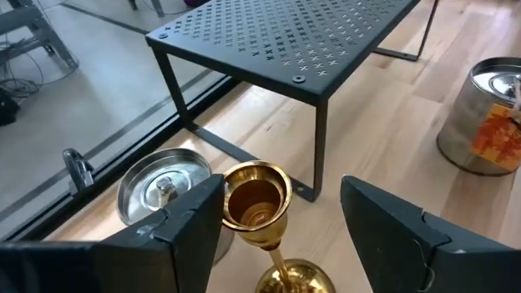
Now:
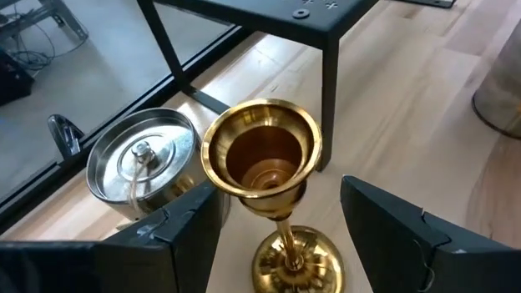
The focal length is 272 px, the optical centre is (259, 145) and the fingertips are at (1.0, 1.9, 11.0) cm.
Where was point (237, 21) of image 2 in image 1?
[246, 78]
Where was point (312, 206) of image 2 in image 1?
[303, 239]
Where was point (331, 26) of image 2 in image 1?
[322, 90]
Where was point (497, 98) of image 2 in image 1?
[455, 140]
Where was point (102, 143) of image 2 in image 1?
[128, 177]
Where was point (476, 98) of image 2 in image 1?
[439, 138]
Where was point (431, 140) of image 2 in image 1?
[404, 174]
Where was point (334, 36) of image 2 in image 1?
[324, 97]
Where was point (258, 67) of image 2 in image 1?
[254, 107]
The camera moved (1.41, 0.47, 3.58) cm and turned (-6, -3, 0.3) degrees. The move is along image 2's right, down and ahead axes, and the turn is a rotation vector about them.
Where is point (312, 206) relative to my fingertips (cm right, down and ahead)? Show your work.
Same point in image 1: (303, 239)
Lens distortion: small
Corrected for the turn = (303, 239) rotated by (6, 3, -0.3) degrees = (317, 209)
Shift in x = 317 - 312 = 5 px, too small to triangulate
Depth by eye ~ 21.9 cm
Right of the camera = (x - centre x) * depth / focal length = (312 - 259) * 21.9 / 272 = 4.3 cm
Down from the camera = (y - centre y) * depth / focal length = (206 - 145) * 21.9 / 272 = 4.9 cm
Offset = (right, down, depth) - fingertips = (4.3, 4.9, 21.9) - (1.0, 1.9, 11.0) = (3.3, 3.0, 10.9) cm
Would the fingertips close on that exact spot? no
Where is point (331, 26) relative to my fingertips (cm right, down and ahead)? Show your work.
Same point in image 1: (322, 90)
Lens distortion: small
Corrected for the turn = (322, 90) rotated by (6, 3, -0.3) degrees = (339, 58)
Shift in y = 58 - 26 = 32 px
Pixels from centre = 58 - 145 = -87 px
Depth = (focal length * move down - pixels from centre * move ahead) / shift = (272 * 0.47 - (-87) * 3.58) / 32 = (127.84 - (-311.46)) / 32 = 439.3 / 32 = 13.7 cm
Right of the camera = (x - centre x) * depth / focal length = (331 - 259) * 13.7 / 272 = 3.6 cm
Down from the camera = (y - centre y) * depth / focal length = (26 - 145) * 13.7 / 272 = -6.0 cm
Offset = (right, down, depth) - fingertips = (3.6, -6.0, 13.7) - (1.0, 1.9, 11.0) = (2.6, -7.9, 2.7) cm
Would the fingertips close on that exact spot? no
